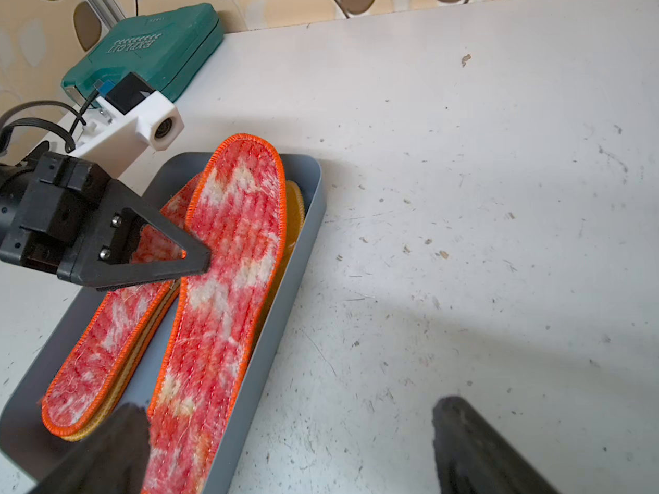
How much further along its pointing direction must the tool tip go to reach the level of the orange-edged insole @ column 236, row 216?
About 17 centimetres

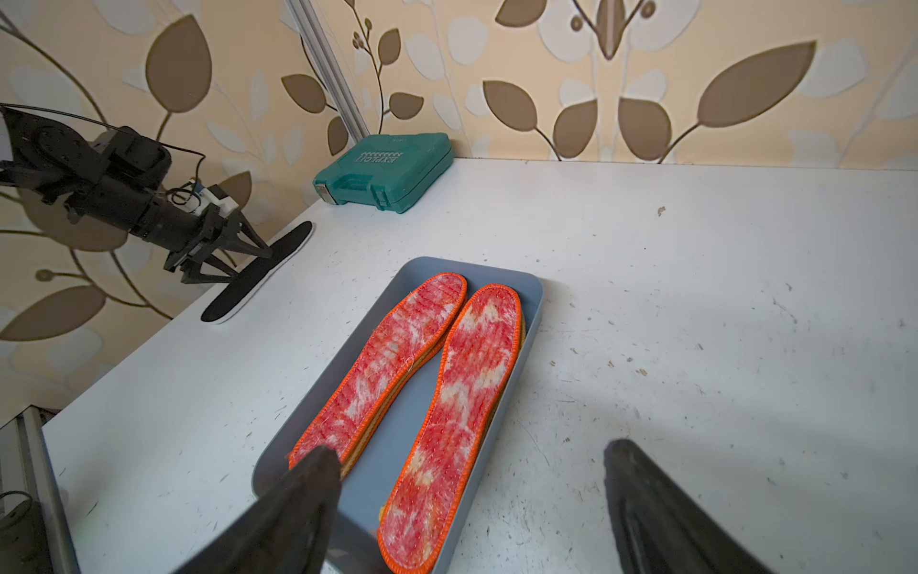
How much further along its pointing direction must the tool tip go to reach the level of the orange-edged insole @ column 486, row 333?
About 20 centimetres

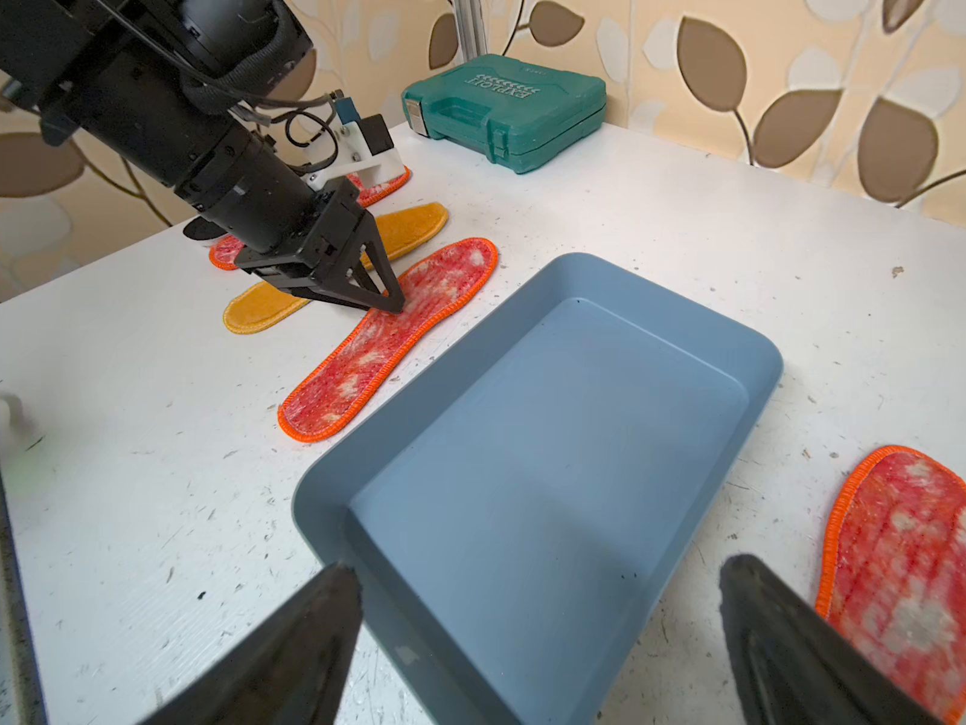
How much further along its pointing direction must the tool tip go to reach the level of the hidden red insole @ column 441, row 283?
About 32 centimetres

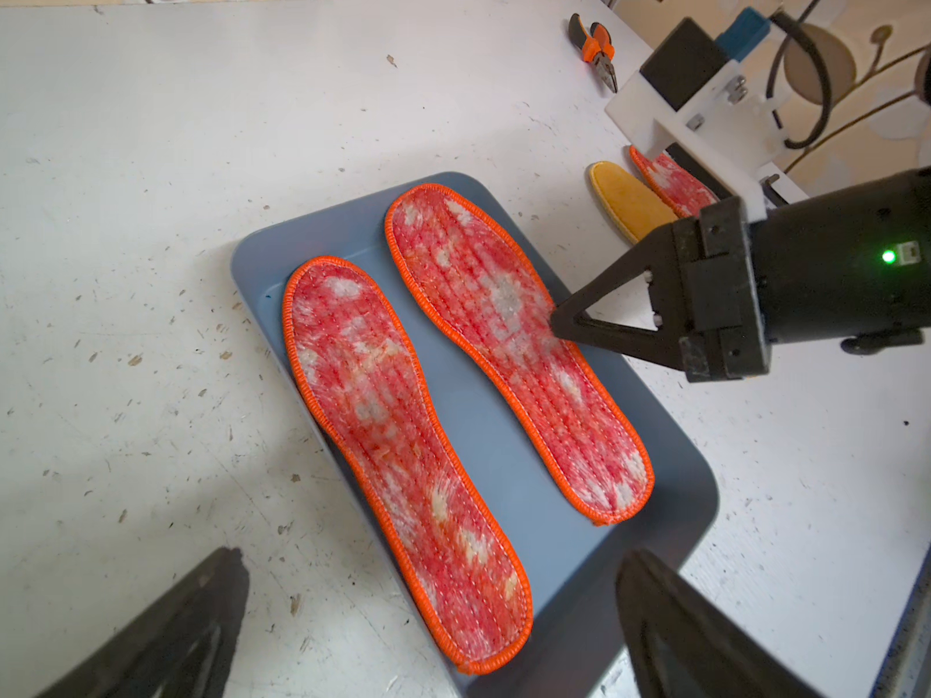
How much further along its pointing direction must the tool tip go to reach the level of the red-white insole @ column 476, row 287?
About 20 centimetres

